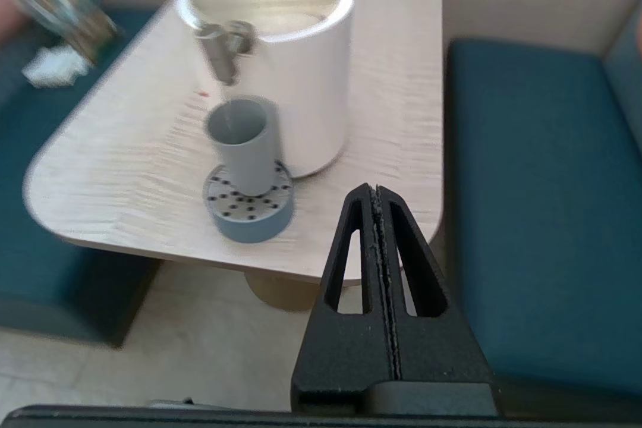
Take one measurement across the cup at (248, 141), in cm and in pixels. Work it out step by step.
Actual size ≈ 12.4 cm
Opposite edges: (232, 99), (268, 190)
Apparent size = √((268 - 232)² + (190 - 99)²) = 98 px
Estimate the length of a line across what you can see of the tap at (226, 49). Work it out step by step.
Actual size ≈ 5.4 cm
Opposite edges: (208, 59), (254, 35)
Apparent size = √((254 - 208)² + (59 - 35)²) = 52 px
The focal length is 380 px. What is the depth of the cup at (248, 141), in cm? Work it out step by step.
Depth = focal length × actual size / apparent size = 380 × 12.4 / 98 = 48.1 cm
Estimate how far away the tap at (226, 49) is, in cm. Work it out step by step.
Depth = focal length × actual size / apparent size = 380 × 5.4 / 52 = 39.5 cm
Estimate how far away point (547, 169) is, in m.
1.01
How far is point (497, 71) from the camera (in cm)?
126.4
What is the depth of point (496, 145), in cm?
106.5
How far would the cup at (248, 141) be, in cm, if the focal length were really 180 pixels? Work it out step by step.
Depth = focal length × actual size / apparent size = 180 × 12.4 / 98 = 22.8 cm
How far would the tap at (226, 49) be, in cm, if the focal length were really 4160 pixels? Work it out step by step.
Depth = focal length × actual size / apparent size = 4160 × 5.4 / 52 = 432.0 cm
